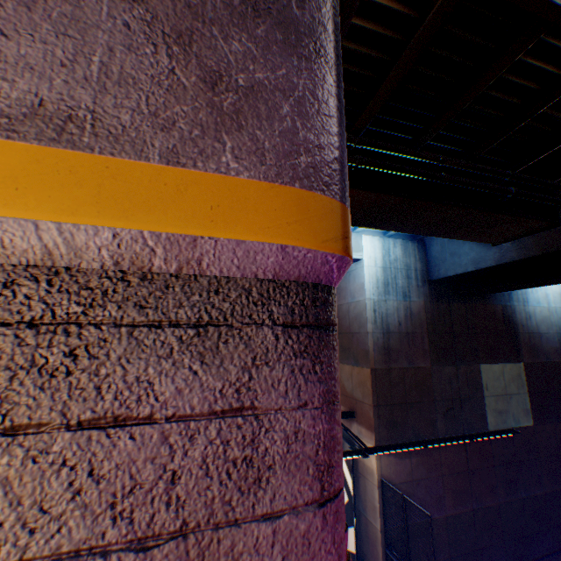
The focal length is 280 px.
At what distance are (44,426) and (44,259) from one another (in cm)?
62

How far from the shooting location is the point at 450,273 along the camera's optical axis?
41.6 feet

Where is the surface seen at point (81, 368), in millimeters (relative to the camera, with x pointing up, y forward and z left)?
(-341, 1085, 771)

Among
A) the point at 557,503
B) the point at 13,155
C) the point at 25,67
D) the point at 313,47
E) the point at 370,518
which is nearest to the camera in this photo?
the point at 13,155

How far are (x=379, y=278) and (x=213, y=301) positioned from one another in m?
12.7

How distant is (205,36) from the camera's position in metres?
1.46

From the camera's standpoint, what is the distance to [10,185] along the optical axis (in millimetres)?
1079

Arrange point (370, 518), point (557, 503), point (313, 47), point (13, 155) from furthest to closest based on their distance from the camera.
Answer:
point (557, 503), point (370, 518), point (313, 47), point (13, 155)

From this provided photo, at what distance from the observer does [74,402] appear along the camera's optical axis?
106 cm

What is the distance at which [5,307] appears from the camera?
105 centimetres

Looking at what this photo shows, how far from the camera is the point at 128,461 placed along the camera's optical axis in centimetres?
107

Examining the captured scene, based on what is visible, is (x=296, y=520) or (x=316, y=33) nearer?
(x=296, y=520)

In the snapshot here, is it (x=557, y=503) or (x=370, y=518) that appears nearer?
(x=370, y=518)

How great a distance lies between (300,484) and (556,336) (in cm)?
2129

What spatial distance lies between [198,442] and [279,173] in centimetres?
129

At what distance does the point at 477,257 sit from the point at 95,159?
13.6 meters

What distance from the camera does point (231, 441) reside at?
1193 mm

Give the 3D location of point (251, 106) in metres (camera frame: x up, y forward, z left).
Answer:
(0.91, 1.46, 0.15)

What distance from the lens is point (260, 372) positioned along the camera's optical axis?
128 centimetres

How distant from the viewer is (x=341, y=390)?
1415 centimetres

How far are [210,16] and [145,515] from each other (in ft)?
7.68

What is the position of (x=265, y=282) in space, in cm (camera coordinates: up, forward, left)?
(-1, 137, 7)

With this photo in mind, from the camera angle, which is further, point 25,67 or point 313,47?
point 313,47
